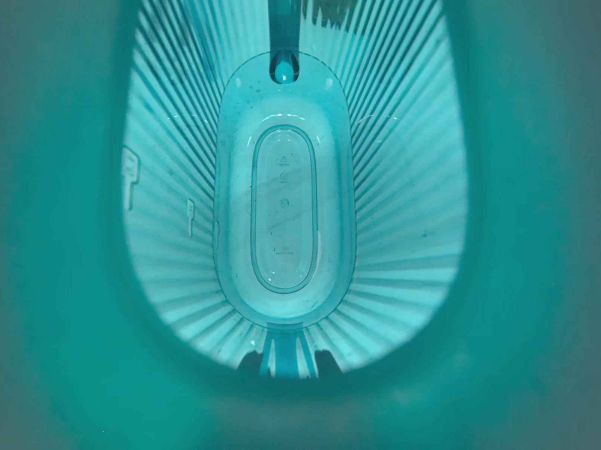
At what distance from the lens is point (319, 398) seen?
0.07m

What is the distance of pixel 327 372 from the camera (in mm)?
80

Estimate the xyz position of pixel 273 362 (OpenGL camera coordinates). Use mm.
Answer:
(-10, -46, -90)

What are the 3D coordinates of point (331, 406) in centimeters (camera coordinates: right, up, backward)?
(0.8, -4.2, -6.3)

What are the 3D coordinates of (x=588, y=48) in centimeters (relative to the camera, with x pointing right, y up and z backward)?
(6.8, 3.9, -6.2)

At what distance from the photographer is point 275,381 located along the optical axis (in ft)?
0.29

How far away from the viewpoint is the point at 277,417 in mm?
64

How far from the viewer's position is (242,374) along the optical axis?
0.08 m

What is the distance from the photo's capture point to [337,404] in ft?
0.21

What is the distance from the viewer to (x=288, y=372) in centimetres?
8.1

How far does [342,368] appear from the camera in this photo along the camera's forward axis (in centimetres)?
8.2

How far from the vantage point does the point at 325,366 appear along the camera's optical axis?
0.279 ft
